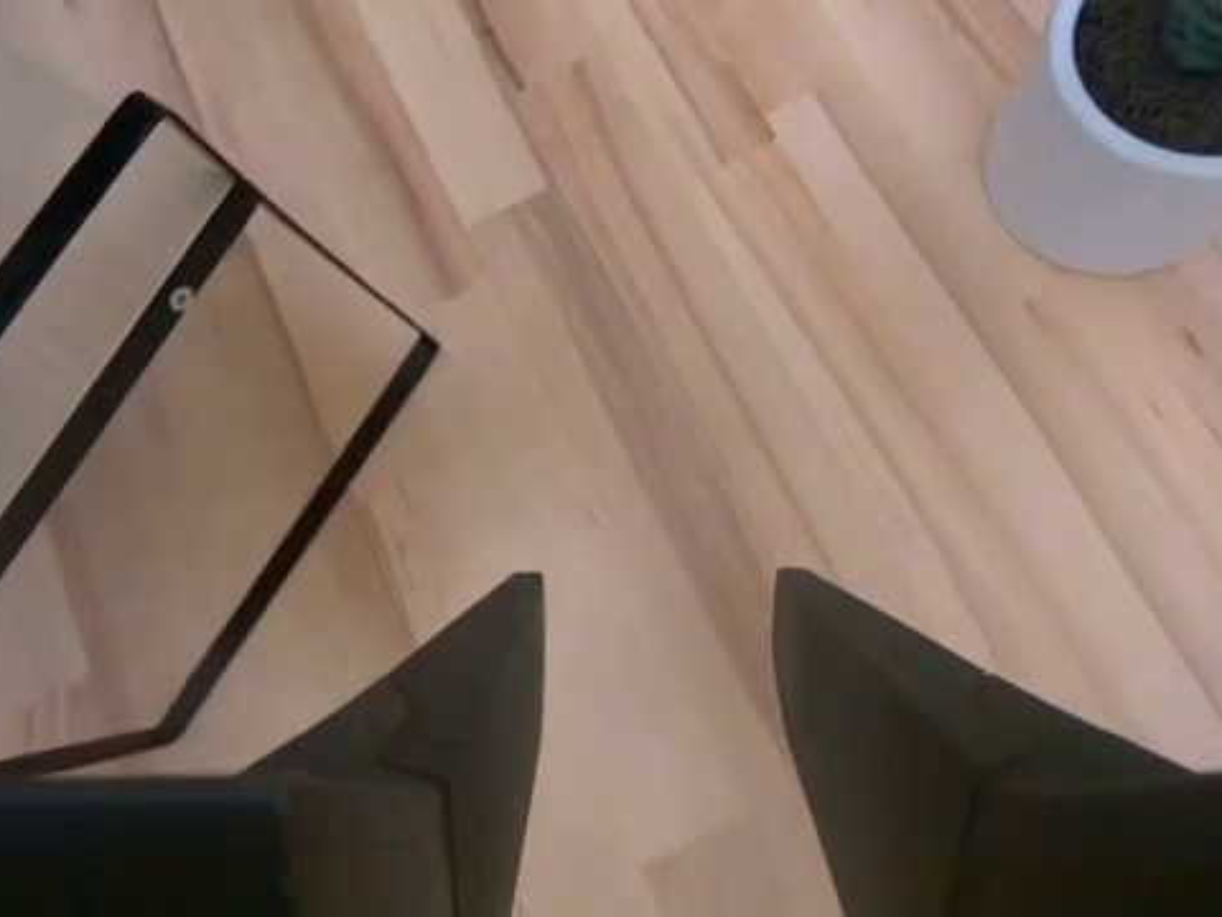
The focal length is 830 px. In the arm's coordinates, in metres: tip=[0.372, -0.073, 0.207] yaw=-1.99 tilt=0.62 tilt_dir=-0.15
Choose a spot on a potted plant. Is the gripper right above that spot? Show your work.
Potted plant: at (1185, 98)
Spot straight below the gripper: (720, 643)
Gap right in the picture ≈ 0.154 m
Gap up in the picture ≈ 0.168 m
Picture right, in the arm's axes = (cos(yaw), sin(yaw)) = (cos(-1.99), sin(-1.99)) = (-0.407, -0.913)
Picture up, in the arm's axes = (-sin(yaw), cos(yaw)) = (0.913, -0.407)
Move = gap right × picture right + gap up × picture up = 0.154 × (-0.407, -0.913) + 0.168 × (0.913, -0.407) = (0.091, -0.209) m
New position = tip + move = (0.372, -0.073) + (0.091, -0.209) = (0.463, -0.282) m
Distance to move = √(0.091² + (-0.209)²) = 0.228 m
Lined up (within 0.02 m)? 0.228 ≥ 0.02, so no
